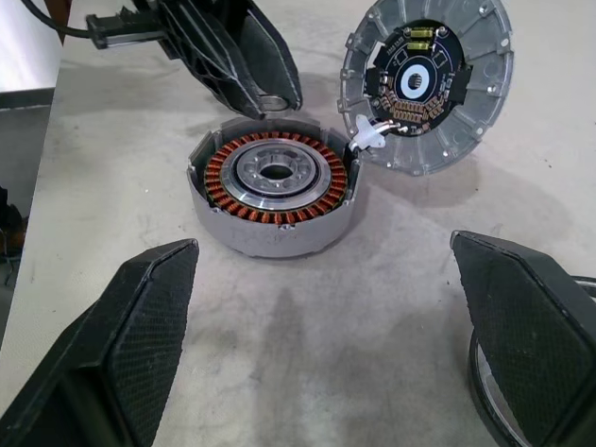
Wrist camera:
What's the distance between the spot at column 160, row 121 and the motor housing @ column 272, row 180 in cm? 11.5
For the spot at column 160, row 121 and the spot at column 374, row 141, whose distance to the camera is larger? spot at column 160, row 121
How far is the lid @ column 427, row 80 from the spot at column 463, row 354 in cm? 12.3
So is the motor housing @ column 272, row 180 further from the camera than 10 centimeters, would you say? yes
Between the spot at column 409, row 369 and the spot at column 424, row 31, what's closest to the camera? spot at column 409, row 369
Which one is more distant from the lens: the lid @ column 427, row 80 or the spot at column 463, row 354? lid @ column 427, row 80
